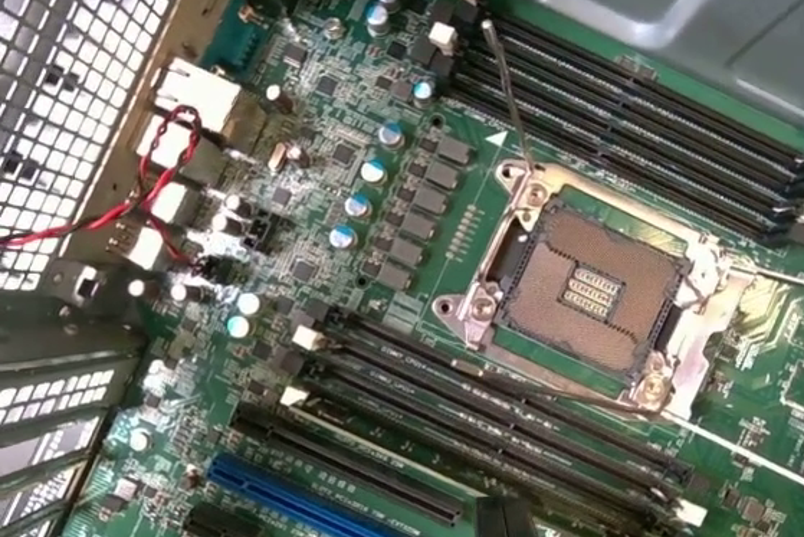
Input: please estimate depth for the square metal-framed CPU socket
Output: From where the picture was taken, the square metal-framed CPU socket is about 21.4cm away.
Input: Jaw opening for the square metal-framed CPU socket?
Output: The real-world width of the square metal-framed CPU socket is close to 5.9cm.
